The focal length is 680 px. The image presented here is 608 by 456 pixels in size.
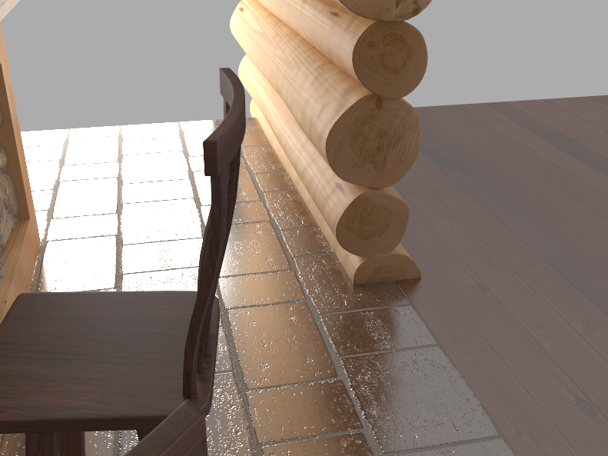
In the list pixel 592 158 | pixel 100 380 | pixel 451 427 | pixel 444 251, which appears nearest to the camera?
pixel 100 380

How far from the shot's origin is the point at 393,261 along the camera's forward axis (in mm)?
3107

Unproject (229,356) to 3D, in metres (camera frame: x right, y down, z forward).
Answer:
(-0.29, 0.50, 2.62)

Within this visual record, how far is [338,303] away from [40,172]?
2356 millimetres

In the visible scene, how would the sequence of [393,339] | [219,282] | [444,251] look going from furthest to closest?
[444,251] → [219,282] → [393,339]

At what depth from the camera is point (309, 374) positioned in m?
2.53

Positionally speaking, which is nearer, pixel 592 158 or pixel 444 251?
pixel 444 251

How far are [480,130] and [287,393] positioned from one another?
3.31 metres

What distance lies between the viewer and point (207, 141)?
88cm

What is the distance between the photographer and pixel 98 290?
119 inches

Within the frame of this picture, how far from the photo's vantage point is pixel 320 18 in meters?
3.04

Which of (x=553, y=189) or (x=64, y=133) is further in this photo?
(x=64, y=133)

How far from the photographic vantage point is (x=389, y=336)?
276 cm

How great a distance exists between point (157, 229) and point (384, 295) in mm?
1298

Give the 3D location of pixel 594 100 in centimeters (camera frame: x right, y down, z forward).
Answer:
(246, -108, 590)

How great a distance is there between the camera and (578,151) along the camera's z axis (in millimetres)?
4756

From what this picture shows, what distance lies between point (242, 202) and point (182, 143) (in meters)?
1.13

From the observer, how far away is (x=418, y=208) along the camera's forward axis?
387 cm

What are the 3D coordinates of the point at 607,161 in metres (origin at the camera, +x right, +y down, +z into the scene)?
(2.00, -0.43, 4.57)

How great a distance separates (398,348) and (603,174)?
240 centimetres

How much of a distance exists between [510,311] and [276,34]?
2113 mm

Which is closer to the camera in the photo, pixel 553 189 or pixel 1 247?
pixel 1 247

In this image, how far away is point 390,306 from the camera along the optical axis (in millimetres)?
2957
